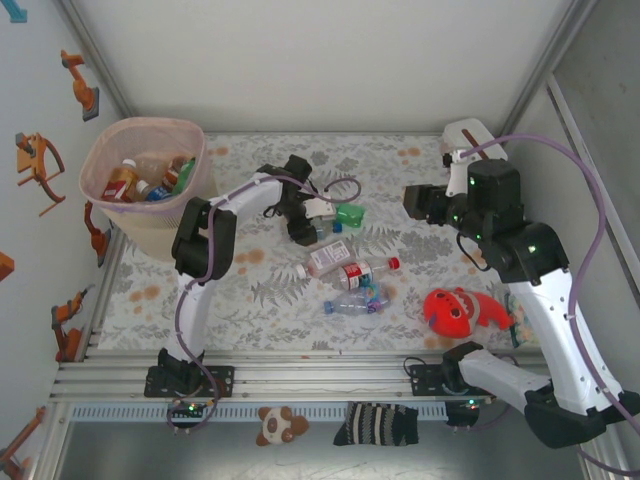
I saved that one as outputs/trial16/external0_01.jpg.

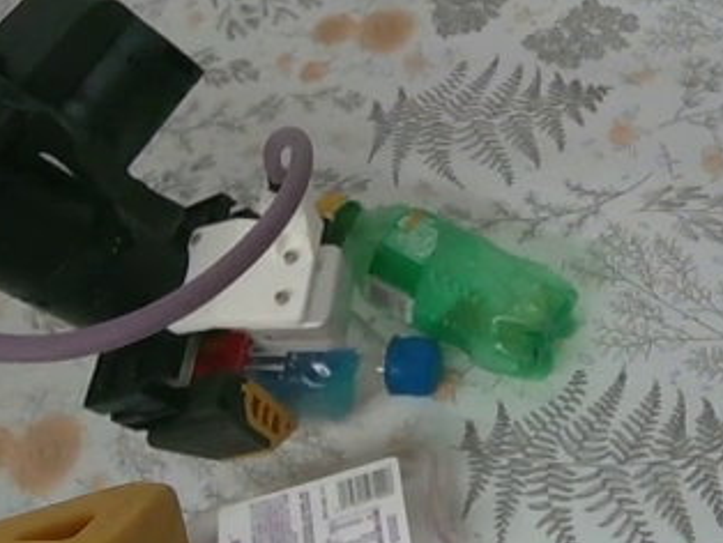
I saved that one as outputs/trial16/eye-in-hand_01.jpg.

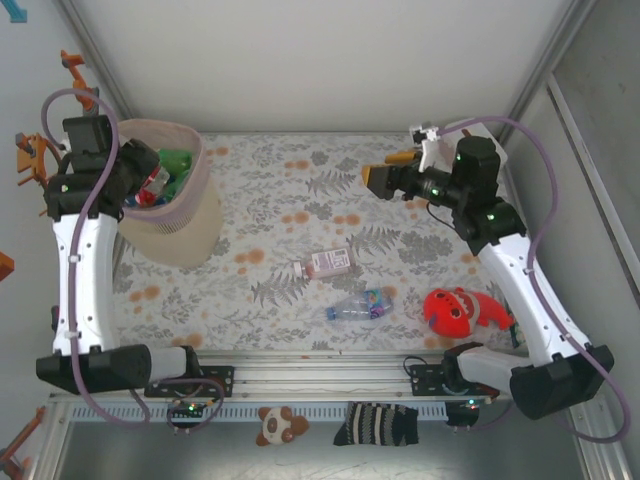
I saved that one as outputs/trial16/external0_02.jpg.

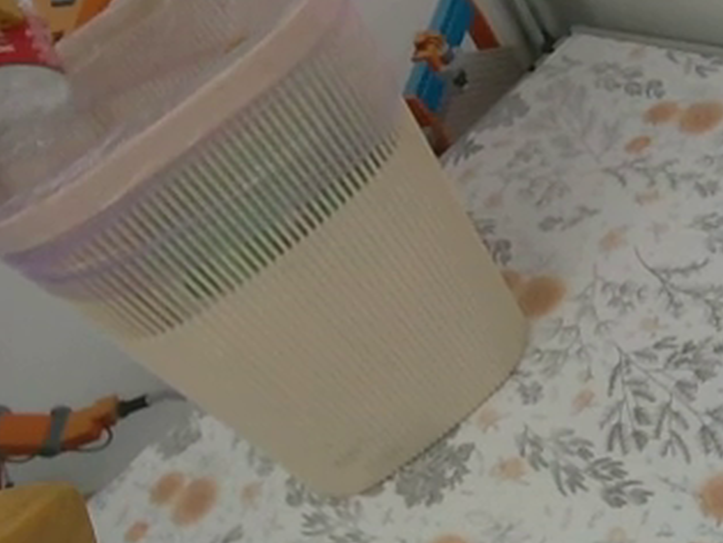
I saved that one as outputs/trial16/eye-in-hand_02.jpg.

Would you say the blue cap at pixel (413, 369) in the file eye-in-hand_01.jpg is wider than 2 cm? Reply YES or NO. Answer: YES
